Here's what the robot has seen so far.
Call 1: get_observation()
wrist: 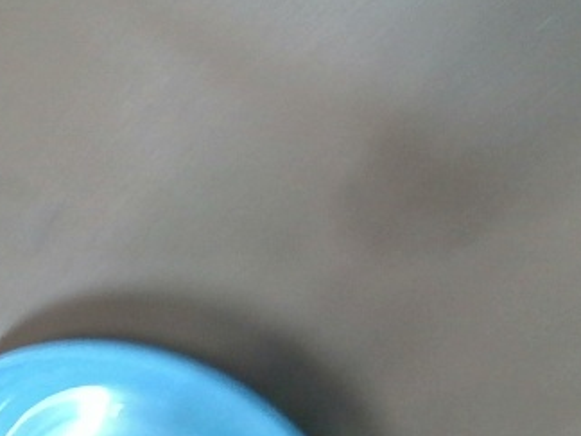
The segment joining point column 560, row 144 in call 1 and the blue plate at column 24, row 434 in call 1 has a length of 23.0 cm.
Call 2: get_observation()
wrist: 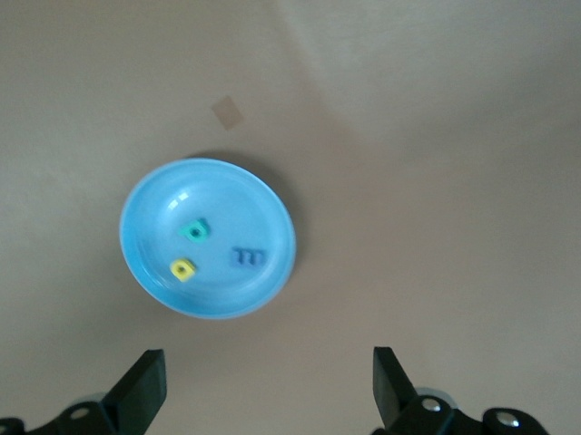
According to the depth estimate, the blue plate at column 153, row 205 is 40.2 cm from the camera.
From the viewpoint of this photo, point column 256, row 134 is 38.5 cm away.
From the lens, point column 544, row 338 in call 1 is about 24.4 cm away.
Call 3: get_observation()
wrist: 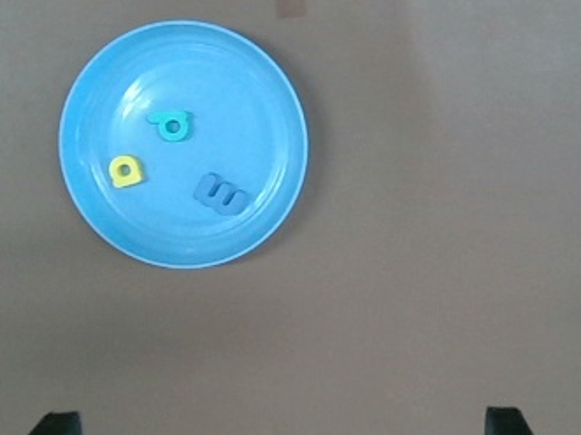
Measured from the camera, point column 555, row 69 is 53.9 cm away.
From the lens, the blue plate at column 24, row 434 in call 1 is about 27.6 cm away.
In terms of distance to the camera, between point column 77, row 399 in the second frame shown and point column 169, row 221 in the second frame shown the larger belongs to point column 77, row 399 in the second frame shown.
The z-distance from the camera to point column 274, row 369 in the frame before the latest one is 49.6 cm.
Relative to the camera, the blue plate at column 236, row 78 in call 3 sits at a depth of 55.1 cm.
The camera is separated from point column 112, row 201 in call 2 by 41.0 cm.
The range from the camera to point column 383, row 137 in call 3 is 55.7 cm.
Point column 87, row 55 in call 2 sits 35.7 cm from the camera.
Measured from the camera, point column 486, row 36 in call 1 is 22.1 cm away.
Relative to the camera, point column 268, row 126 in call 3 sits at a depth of 55.7 cm.
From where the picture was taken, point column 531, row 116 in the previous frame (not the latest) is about 38.1 cm away.
